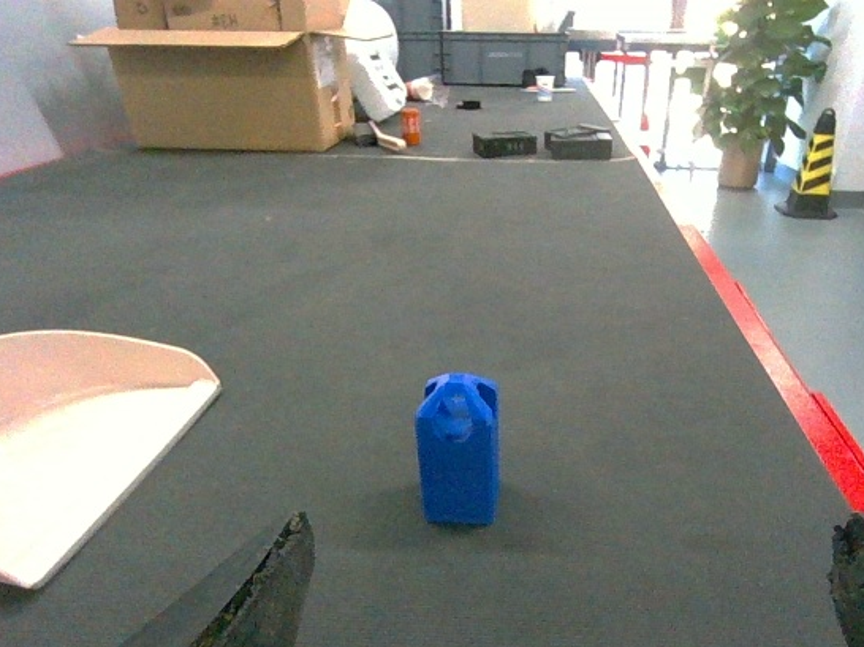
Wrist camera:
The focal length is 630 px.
How much does the wrist need to advance for the fingertips to be even with the red strip at (855, 475)? I need it in centimeters. No need to be exact.
Answer:
Approximately 28cm.
how much do we shift the wrist sideways to center the fingers on the red strip at (855, 475)
I need it in centimeters. No need to be exact.
Answer:
24cm right or so.
